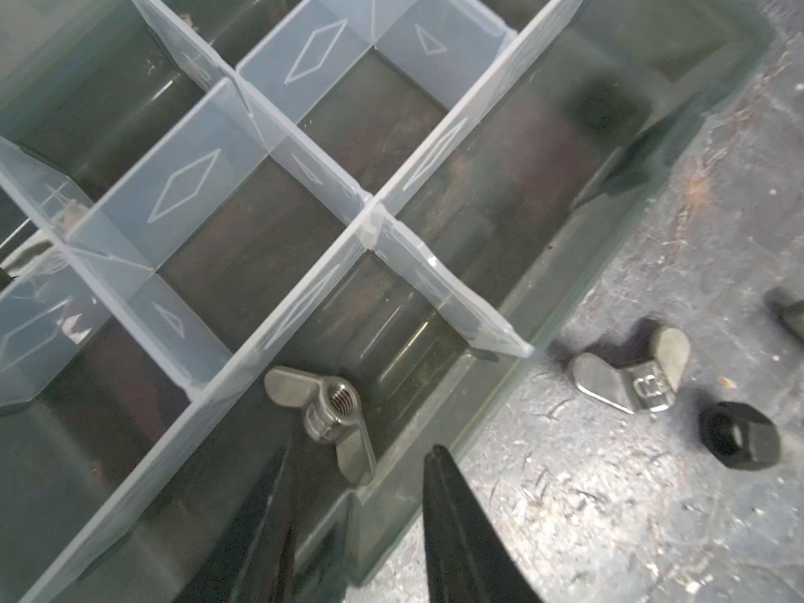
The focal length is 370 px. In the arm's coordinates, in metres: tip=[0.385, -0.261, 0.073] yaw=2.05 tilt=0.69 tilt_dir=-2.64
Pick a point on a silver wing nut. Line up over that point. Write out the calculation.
Silver wing nut: at (323, 420)
Where the gripper would land: (356, 434)
Error right in the picture ~ -0.011 m
Error up in the picture ~ 0.005 m
Picture right, in the arm's axes = (cos(yaw), sin(yaw)) = (cos(2.05), sin(2.05)) = (-0.461, 0.887)
Picture up, in the arm's axes = (-sin(yaw), cos(yaw)) = (-0.887, -0.461)
Move = error right * picture right + error up * picture up = -0.011 * (-0.461, 0.887) + 0.005 * (-0.887, -0.461) = (0.001, -0.012) m
New position = tip + move = (0.385, -0.261) + (0.001, -0.012) = (0.386, -0.273) m
Distance to move = sqrt(0.001**2 + (-0.012)**2) = 0.012 m
Lined up before the move (within 0.02 m)? 0.012 < 0.02, so yes
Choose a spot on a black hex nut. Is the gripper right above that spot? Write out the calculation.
Black hex nut: at (742, 442)
Where the gripper would land: (356, 434)
Error right in the picture ~ 0.144 m
Error up in the picture ~ -0.005 m
Picture right, in the arm's axes = (cos(yaw), sin(yaw)) = (cos(2.05), sin(2.05)) = (-0.461, 0.887)
Picture up, in the arm's axes = (-sin(yaw), cos(yaw)) = (-0.887, -0.461)
Move = error right * picture right + error up * picture up = 0.144 * (-0.461, 0.887) + (-0.005) * (-0.887, -0.461) = (-0.062, 0.130) m
New position = tip + move = (0.385, -0.261) + (-0.062, 0.130) = (0.323, -0.131) m
Distance to move = sqrt((-0.062)**2 + 0.130**2) = 0.144 m
Lined up (within 0.02 m)? 0.144 >= 0.02, so no
